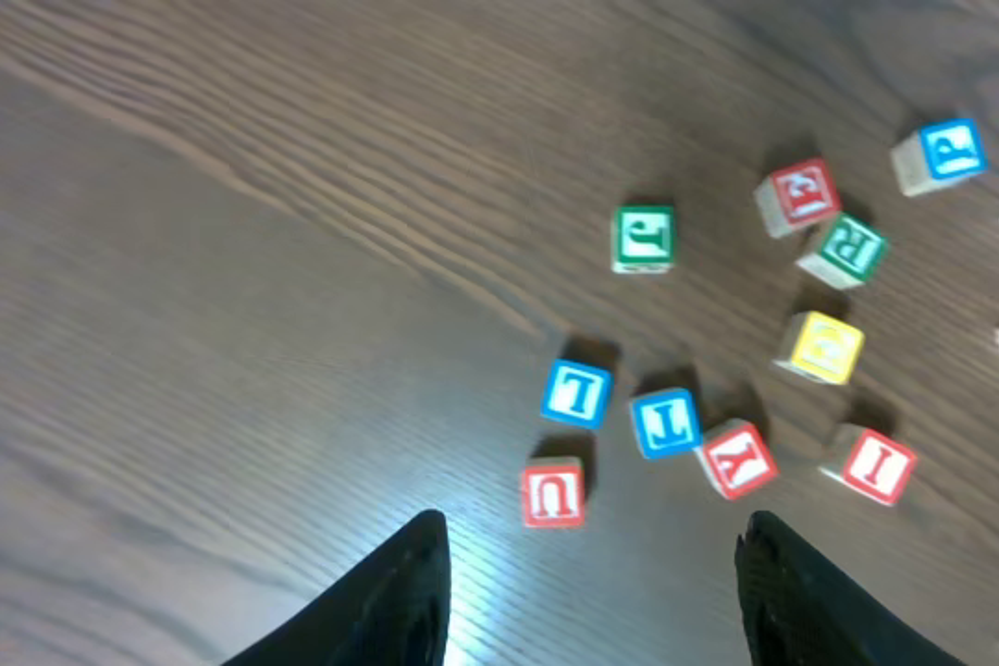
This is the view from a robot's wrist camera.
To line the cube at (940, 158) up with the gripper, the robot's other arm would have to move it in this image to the left.
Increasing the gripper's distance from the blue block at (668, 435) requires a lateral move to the left.
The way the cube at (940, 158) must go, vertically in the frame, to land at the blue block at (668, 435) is down.
